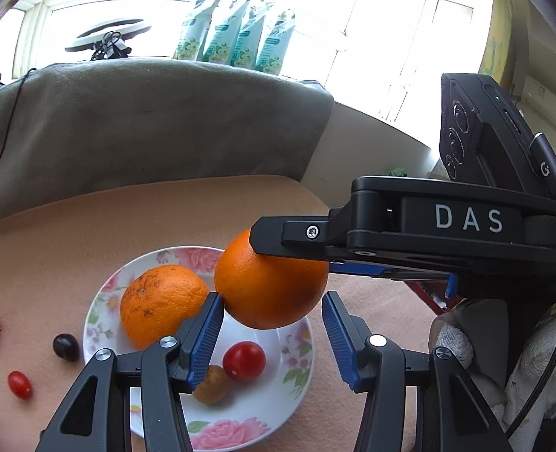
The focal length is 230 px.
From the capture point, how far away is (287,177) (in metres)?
0.446

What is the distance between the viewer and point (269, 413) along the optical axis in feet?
0.378

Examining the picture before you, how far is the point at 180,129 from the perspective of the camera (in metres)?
0.270

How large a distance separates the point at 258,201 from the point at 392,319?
0.252 metres

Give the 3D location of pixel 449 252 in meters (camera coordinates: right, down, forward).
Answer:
(0.042, 0.006, 0.045)

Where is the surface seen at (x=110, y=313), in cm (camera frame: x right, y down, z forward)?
(-13.2, 6.7, 13.8)

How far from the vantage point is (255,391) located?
0.445 feet

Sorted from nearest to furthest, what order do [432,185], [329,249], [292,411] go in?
[432,185] < [329,249] < [292,411]

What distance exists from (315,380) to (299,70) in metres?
1.373

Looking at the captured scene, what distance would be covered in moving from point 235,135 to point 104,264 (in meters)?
0.252

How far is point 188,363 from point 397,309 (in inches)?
10.60

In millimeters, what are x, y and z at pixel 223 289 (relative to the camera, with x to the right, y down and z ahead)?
(-29, 33, 117)

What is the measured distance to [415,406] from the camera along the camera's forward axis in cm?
15.1

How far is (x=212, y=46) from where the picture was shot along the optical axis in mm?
358

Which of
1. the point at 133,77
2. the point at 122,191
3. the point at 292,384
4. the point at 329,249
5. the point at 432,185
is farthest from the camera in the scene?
the point at 122,191

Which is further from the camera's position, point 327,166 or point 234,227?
point 327,166

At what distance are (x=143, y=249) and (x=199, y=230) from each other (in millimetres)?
73

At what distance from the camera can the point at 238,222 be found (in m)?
0.305

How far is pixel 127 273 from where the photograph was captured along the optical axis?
16.6 cm

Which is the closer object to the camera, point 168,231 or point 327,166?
point 168,231

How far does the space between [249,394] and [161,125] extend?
0.995 feet

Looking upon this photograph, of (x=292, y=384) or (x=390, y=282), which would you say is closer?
(x=292, y=384)

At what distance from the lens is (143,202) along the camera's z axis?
27.2cm
